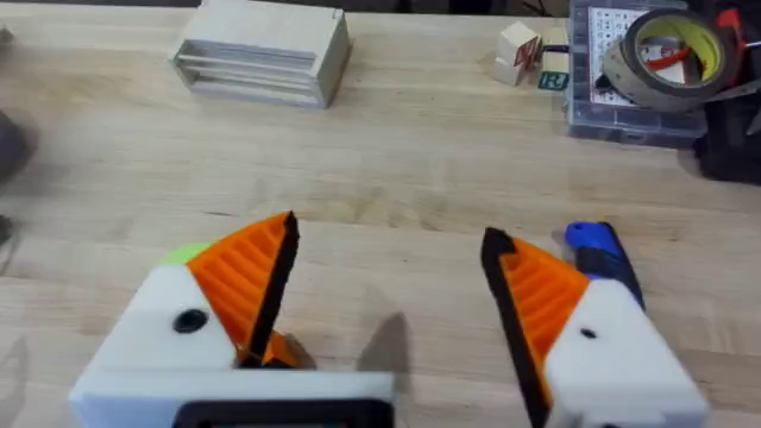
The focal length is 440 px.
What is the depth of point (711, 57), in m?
0.438
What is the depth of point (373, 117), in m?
0.507
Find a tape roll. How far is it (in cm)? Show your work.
Location: (667, 95)
Endpoints: (634, 101), (710, 21)
Size in the image = √((710 - 634)² + (101 - 21)²) = 110 px
Physical size ≈ 11.2 cm
Distance from the camera = focal length × physical size / size in the image = 440 × 11.2 / 110 = 44.8 cm
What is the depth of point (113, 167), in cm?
50.0
